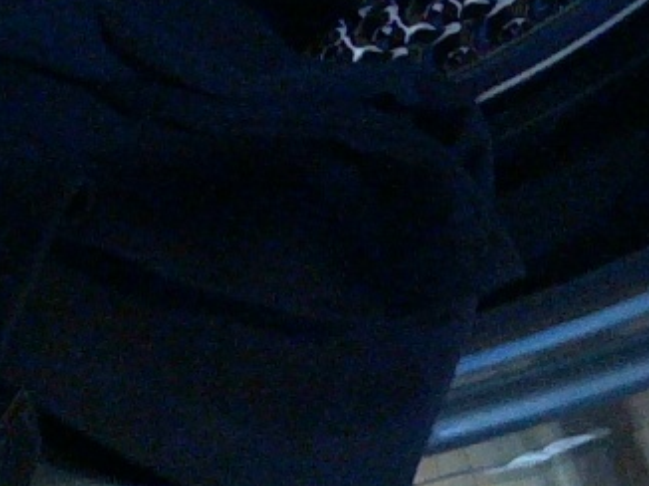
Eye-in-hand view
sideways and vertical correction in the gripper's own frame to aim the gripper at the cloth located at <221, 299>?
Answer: 2.7 centimeters to the left, then 5.6 centimeters down
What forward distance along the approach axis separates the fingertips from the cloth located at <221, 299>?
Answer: about 11.7 centimeters
